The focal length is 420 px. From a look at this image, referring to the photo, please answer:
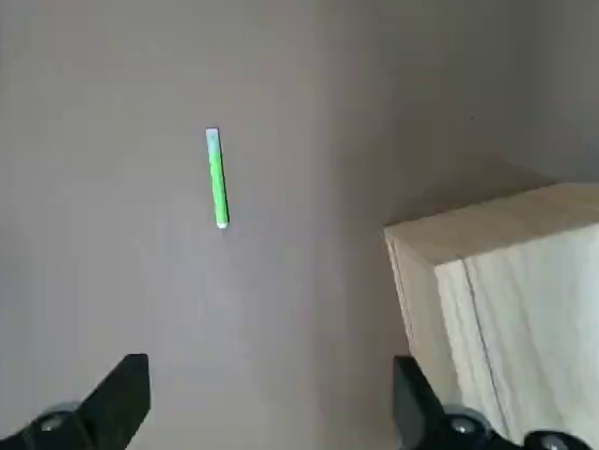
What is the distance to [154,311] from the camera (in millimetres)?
588

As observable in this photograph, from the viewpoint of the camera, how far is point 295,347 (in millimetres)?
599

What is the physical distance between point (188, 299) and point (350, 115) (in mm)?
340

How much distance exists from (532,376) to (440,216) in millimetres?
231

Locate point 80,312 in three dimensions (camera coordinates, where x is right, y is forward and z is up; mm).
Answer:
(-314, 586, -126)

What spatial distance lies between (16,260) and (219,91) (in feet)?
1.216

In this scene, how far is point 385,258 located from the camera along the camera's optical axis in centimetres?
58.3

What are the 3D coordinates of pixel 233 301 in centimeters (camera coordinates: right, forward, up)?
(-9.4, 58.8, -10.9)

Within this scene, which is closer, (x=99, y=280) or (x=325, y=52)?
(x=325, y=52)

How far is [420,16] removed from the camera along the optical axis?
0.538m

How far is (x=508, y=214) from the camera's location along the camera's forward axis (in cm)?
48.7

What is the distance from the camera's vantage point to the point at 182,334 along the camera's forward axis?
0.594 metres

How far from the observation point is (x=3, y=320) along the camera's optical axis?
58.6 cm

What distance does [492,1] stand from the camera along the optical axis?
1.760ft

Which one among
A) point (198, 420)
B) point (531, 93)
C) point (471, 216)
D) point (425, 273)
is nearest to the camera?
point (425, 273)

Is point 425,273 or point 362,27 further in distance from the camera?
point 362,27

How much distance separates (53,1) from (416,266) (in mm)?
558

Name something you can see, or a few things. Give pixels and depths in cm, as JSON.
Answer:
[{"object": "green stick", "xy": [217, 176], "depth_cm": 56.2}]
